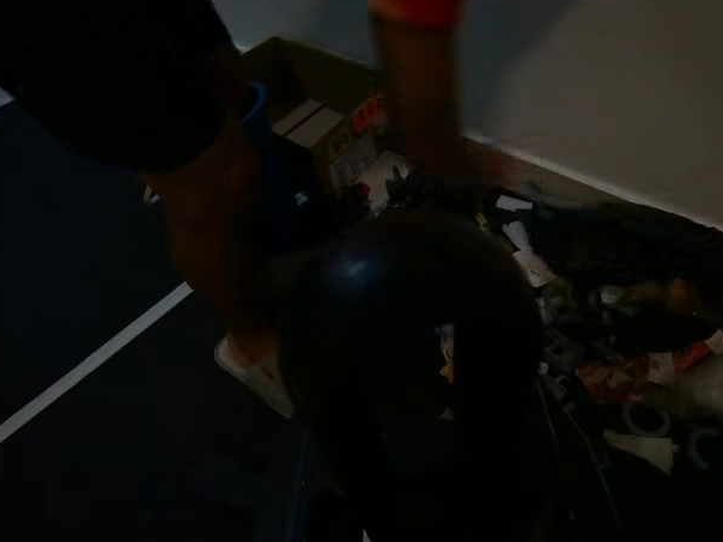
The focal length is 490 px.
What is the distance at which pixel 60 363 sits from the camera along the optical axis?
902mm

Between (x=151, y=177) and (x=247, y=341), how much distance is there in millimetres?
377

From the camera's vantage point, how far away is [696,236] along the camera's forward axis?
681 millimetres

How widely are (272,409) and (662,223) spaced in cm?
66.7

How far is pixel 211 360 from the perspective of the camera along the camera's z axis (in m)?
0.854

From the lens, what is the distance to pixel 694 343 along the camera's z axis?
685 millimetres

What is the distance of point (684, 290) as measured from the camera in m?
0.639

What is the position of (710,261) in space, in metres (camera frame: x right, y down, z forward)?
(0.482, -0.013, 0.651)

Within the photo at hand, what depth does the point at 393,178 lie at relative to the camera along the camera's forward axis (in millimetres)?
1003

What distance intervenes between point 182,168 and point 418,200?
46.9 centimetres

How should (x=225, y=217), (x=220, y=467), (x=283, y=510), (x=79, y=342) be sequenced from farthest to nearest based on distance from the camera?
(x=79, y=342)
(x=220, y=467)
(x=225, y=217)
(x=283, y=510)

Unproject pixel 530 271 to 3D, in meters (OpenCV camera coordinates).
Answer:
(0.286, 0.000, 0.812)

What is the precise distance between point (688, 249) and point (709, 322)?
0.353 feet

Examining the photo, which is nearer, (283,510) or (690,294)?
(283,510)

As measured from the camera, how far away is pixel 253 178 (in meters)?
0.569

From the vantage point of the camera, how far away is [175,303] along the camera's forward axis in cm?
94.4

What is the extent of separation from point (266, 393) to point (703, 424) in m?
0.632

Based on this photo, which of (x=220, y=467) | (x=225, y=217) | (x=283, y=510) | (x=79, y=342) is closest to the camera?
(x=283, y=510)

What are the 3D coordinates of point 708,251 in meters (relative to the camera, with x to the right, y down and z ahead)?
(0.486, -0.027, 0.661)

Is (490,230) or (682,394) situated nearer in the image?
(682,394)

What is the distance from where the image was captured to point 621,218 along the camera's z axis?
2.396 ft

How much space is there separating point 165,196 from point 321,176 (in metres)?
0.432

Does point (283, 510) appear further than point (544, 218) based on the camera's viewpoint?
No
